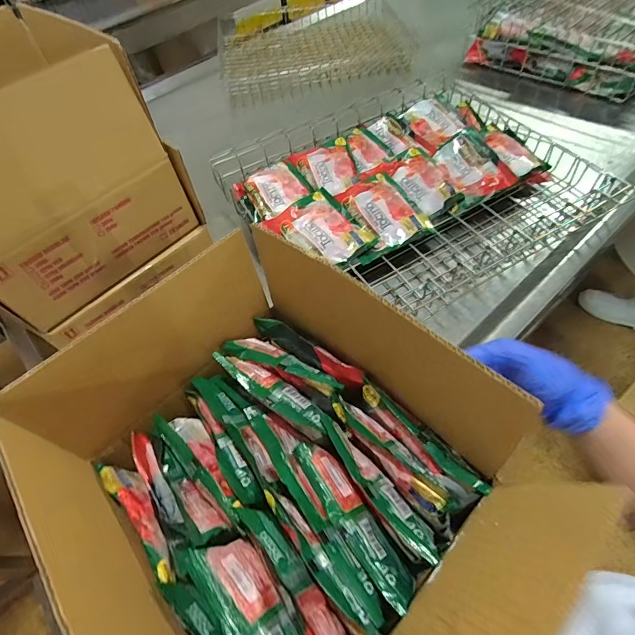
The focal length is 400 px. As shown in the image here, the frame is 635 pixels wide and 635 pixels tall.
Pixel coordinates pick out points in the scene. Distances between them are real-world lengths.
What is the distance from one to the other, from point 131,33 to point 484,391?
5.796 feet

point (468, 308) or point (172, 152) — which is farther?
point (468, 308)

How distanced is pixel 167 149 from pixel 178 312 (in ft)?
0.79

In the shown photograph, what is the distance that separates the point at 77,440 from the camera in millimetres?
383

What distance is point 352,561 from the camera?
32.2 cm

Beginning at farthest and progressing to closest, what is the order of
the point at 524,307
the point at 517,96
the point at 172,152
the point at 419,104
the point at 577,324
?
the point at 577,324, the point at 517,96, the point at 419,104, the point at 524,307, the point at 172,152

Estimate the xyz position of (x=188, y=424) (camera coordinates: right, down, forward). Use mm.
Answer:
(-136, 113, 425)

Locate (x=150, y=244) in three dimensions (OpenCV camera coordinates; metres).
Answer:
(-0.227, -0.099, 0.549)

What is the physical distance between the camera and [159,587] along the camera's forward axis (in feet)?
1.06

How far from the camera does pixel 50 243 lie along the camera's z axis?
0.46 metres

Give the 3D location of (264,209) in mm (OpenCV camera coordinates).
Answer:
(-88, -178, 662)

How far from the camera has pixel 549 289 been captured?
582mm

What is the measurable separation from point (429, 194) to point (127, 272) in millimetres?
463

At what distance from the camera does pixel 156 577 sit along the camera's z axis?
1.072 ft

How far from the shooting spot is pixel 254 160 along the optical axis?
28.79 inches

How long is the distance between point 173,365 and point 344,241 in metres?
0.32

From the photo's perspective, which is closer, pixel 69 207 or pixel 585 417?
pixel 585 417

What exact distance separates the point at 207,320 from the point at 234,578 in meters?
0.23

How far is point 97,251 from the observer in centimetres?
50.3

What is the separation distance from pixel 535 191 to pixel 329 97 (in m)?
0.58

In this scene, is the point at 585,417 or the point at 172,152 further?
the point at 172,152

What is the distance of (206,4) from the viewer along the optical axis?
1501mm

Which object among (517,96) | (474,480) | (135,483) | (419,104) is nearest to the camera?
(474,480)
